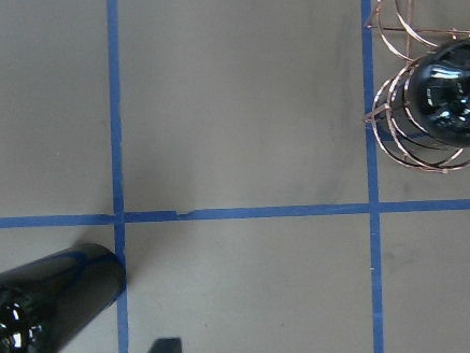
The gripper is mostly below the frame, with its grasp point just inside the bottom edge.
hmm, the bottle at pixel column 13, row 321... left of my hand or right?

Left

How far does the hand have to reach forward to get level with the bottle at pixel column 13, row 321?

~14.8cm

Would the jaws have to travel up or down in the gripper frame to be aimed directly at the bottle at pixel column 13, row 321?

Down

